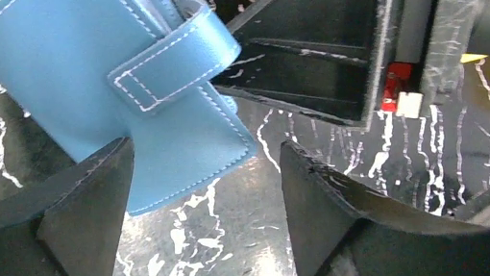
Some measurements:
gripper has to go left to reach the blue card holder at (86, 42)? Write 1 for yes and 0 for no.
1
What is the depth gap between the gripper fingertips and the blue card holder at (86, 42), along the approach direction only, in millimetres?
13
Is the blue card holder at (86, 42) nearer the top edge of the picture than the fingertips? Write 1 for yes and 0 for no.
1
